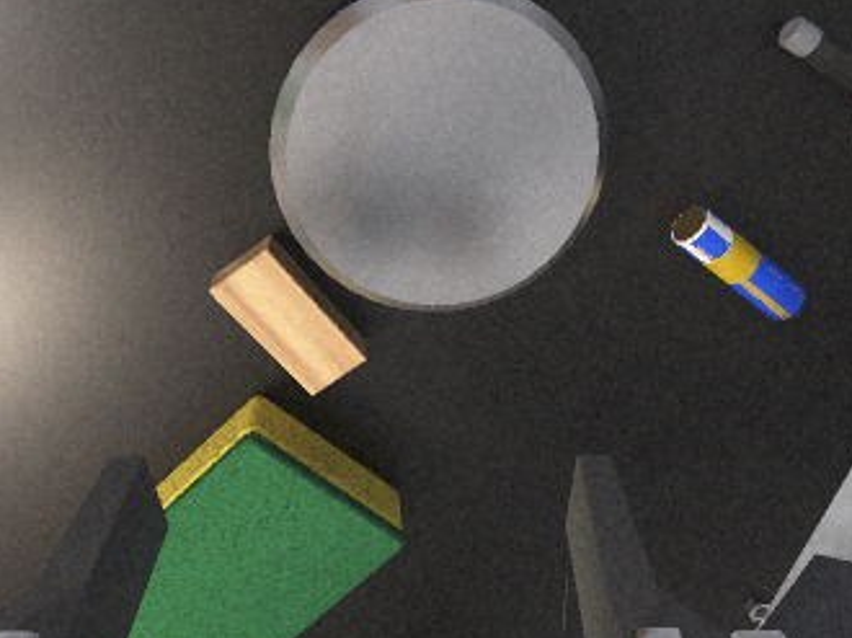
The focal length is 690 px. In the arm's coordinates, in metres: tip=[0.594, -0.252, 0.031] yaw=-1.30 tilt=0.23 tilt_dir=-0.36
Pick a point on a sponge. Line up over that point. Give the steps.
Sponge: pixel (254, 554)
Spot straight below the gripper: (354, 280)
Offset right in the picture ≈ -0.036 m
Offset up in the picture ≈ -0.082 m
Picture right, in the arm's axes = (cos(yaw), sin(yaw)) = (cos(-1.30), sin(-1.30)) = (0.267, -0.964)
Picture up, in the arm's axes = (-sin(yaw), cos(yaw)) = (0.964, 0.267)
Move = offset right · picture right + offset up · picture up = -0.036 · (0.267, -0.964) + (-0.082) · (0.964, 0.267) = (-0.089, 0.013) m
New position = tip + move = (0.594, -0.252) + (-0.089, 0.013) = (0.505, -0.239) m
Length of the move = √((-0.089)² + 0.013²) = 0.090 m
Lined up to begin with (within 0.02 m)? 0.090 ≥ 0.02, so no
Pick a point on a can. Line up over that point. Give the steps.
Can: pixel (437, 143)
Spot straight below the gripper: (354, 280)
Offset right in the picture ≈ 0.022 m
Offset up in the picture ≈ 0.052 m
Picture right, in the arm's axes = (cos(yaw), sin(yaw)) = (cos(-1.30), sin(-1.30)) = (0.267, -0.964)
Picture up, in the arm's axes = (-sin(yaw), cos(yaw)) = (0.964, 0.267)
Move = offset right · picture right + offset up · picture up = 0.022 · (0.267, -0.964) + 0.052 · (0.964, 0.267) = (0.056, -0.007) m
New position = tip + move = (0.594, -0.252) + (0.056, -0.007) = (0.650, -0.259) m
Length of the move = √(0.056² + (-0.007)²) = 0.056 m
Lined up to begin with (within 0.02 m)? 0.056 ≥ 0.02, so no
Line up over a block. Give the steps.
Block: pixel (290, 316)
Spot straight below the gripper: (354, 280)
Offset right in the picture ≈ -0.019 m
Offset up in the picture ≈ -0.005 m
Picture right, in the arm's axes = (cos(yaw), sin(yaw)) = (cos(-1.30), sin(-1.30)) = (0.267, -0.964)
Picture up, in the arm's axes = (-sin(yaw), cos(yaw)) = (0.964, 0.267)
Move = offset right · picture right + offset up · picture up = -0.019 · (0.267, -0.964) + (-0.005) · (0.964, 0.267) = (-0.010, 0.017) m
New position = tip + move = (0.594, -0.252) + (-0.010, 0.017) = (0.584, -0.235) m
Length of the move = √((-0.010)² + 0.017²) = 0.01972 m
Lined up to begin with (within 0.02 m)? 0.01972 < 0.02, so yes
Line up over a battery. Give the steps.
Battery: pixel (737, 262)
Spot straight below the gripper: (354, 280)
Offset right in the picture ≈ 0.120 m
Offset up in the picture ≈ 0.005 m
Picture right, in the arm's axes = (cos(yaw), sin(yaw)) = (cos(-1.30), sin(-1.30)) = (0.267, -0.964)
Picture up, in the arm's axes = (-sin(yaw), cos(yaw)) = (0.964, 0.267)
Move = offset right · picture right + offset up · picture up = 0.120 · (0.267, -0.964) + 0.005 · (0.964, 0.267) = (0.037, -0.114) m
New position = tip + move = (0.594, -0.252) + (0.037, -0.114) = (0.631, -0.366) m
Length of the move = √(0.037² + (-0.114)²) = 0.120 m
Lined up to begin with (within 0.02 m)? 0.120 ≥ 0.02, so no
